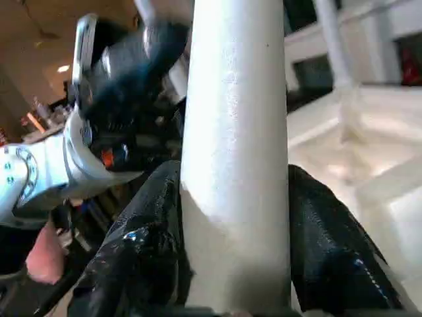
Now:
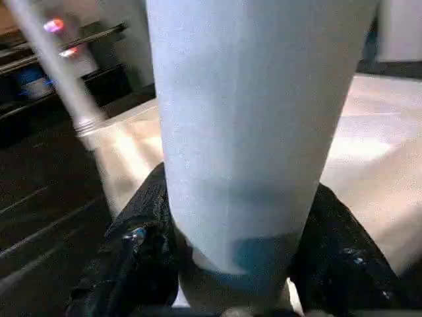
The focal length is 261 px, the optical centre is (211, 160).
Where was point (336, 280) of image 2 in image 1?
on the gripper
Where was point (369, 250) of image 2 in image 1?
on the gripper
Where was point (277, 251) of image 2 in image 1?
on the gripper
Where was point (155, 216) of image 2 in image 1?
on the gripper
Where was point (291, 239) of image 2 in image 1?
on the gripper
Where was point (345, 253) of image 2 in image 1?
on the gripper
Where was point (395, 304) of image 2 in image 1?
on the gripper
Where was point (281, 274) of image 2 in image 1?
on the gripper
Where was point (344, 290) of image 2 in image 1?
on the gripper
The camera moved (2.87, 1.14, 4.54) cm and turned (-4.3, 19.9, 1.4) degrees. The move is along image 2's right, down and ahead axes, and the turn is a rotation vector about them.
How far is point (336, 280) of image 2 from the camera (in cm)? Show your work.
Same point in image 1: it moves with the camera, so can't triangulate
Depth: about 6.6 cm
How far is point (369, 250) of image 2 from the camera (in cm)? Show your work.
Same point in image 1: it moves with the camera, so can't triangulate
Depth: about 6.4 cm
